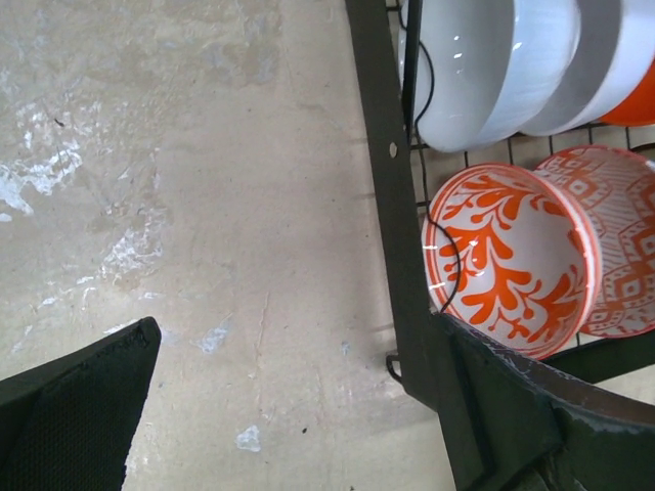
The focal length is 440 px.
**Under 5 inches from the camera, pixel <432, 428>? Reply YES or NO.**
NO.

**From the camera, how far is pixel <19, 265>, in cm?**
Pixel <19, 265> sits about 24.5 centimetres away.

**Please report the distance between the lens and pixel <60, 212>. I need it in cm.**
Roughly 25.1 centimetres from the viewpoint.

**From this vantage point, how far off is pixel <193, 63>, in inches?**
It's 10.7 inches away.

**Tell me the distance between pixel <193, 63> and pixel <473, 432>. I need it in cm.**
That's roughly 25.5 centimetres.

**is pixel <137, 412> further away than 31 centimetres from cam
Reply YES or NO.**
NO.

